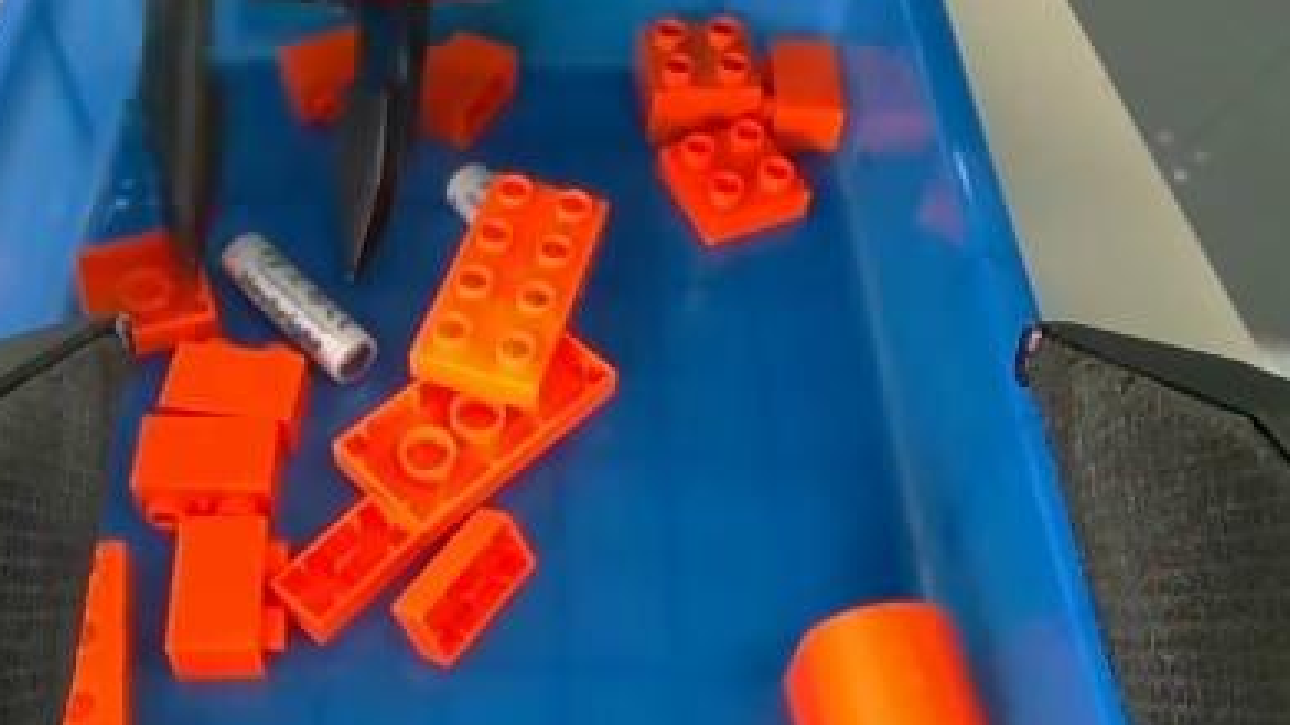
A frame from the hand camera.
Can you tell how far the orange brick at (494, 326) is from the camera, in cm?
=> Roughly 29.3 centimeters from the viewpoint.
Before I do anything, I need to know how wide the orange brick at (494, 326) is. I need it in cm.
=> Probably around 2.8 centimeters.
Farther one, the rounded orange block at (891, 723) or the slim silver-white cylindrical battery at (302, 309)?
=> The slim silver-white cylindrical battery, I'd say.
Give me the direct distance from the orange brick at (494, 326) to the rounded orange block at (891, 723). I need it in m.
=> Looks like 0.116 meters.
